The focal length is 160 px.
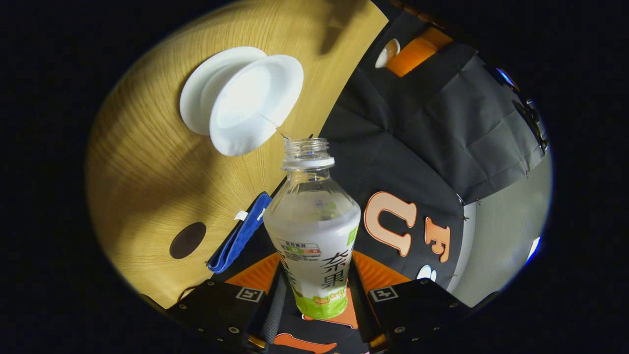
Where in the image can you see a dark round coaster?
[187,240]

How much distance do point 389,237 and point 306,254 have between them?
654 millimetres

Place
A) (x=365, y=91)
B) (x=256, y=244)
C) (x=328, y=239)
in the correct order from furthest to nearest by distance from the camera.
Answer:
(x=365, y=91), (x=256, y=244), (x=328, y=239)

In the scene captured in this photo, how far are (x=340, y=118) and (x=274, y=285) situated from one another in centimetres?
90.9

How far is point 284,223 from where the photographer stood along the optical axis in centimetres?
7.7

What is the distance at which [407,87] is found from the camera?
1.845 feet

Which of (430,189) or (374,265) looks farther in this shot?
(430,189)

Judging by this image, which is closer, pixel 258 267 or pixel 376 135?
pixel 258 267

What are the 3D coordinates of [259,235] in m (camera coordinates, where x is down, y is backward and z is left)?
(0.226, -0.514, 0.204)

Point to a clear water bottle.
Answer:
(313, 231)

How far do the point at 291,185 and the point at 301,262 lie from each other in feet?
0.175

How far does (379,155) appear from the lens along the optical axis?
2.559 feet

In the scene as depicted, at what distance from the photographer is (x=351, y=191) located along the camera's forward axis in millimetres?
662

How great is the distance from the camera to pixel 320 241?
0.244 feet

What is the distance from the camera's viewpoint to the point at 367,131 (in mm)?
824

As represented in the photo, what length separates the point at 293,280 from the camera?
0.099m

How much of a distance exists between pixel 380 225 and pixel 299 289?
60.3cm

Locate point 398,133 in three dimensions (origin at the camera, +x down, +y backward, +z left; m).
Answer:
(-0.317, -0.801, -0.492)

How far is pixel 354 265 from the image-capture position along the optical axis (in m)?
0.105
